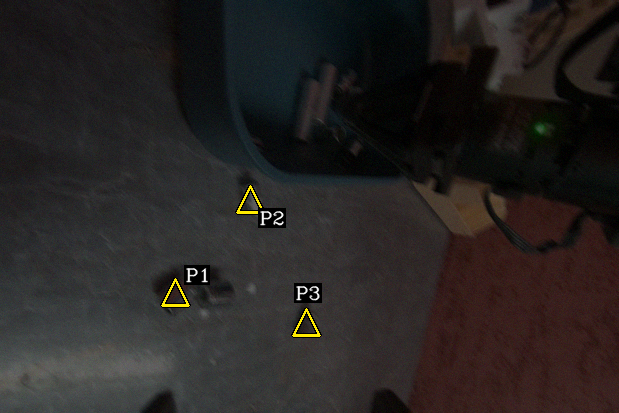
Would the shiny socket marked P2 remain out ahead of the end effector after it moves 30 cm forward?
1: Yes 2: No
2
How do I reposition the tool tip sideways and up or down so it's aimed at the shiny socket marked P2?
1.7 cm to the left / 1.1 cm up
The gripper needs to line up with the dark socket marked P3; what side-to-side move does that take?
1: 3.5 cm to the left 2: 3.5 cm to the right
2
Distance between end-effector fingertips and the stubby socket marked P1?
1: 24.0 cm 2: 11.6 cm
2
